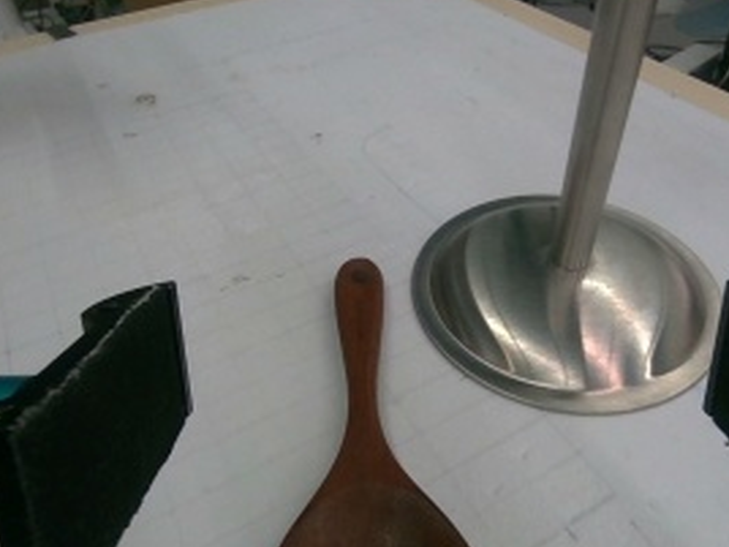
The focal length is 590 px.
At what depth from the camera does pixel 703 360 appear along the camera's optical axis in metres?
0.240

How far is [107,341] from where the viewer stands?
0.234ft

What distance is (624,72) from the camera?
0.688 feet

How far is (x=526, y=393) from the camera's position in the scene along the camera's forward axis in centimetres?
23.8

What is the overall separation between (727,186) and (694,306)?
0.113 m

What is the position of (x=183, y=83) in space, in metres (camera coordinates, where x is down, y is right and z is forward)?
(-0.156, -0.147, 0.491)

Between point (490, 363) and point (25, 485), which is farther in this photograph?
point (490, 363)

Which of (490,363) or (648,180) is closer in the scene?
(490,363)

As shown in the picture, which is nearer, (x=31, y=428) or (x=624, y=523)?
(x=31, y=428)

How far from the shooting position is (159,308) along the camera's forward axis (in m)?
0.085

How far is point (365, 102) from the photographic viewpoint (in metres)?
0.445

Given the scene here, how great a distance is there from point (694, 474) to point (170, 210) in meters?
0.299

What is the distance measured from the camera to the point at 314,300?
291 mm

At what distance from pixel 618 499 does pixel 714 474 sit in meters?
0.038

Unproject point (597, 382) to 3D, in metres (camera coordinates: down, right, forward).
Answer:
(0.044, 0.094, 0.236)

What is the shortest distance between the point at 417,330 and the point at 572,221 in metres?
0.084

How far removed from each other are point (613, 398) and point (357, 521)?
11.4cm

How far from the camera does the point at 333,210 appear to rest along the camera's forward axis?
0.344 m

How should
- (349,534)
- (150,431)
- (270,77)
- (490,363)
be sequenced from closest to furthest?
(150,431)
(349,534)
(490,363)
(270,77)

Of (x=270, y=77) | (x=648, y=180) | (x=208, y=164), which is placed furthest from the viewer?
(x=270, y=77)

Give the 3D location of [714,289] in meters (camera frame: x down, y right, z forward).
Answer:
(0.008, 0.166, 0.275)

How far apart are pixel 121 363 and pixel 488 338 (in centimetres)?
20.5

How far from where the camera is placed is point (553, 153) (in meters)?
0.374
